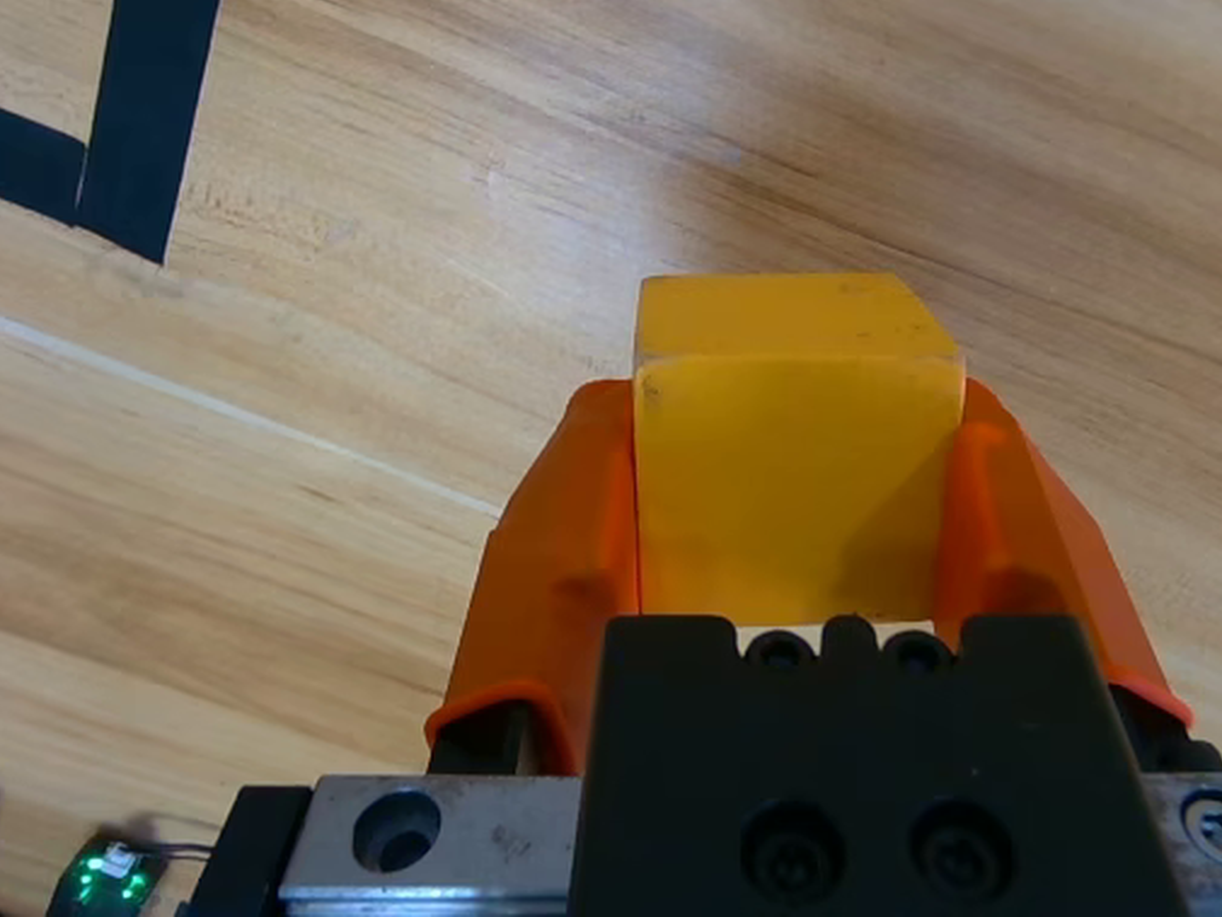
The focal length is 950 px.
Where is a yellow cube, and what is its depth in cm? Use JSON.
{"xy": [797, 398], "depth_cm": 12.1}
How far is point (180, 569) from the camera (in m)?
0.238
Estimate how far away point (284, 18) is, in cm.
18.8
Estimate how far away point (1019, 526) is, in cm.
10.7
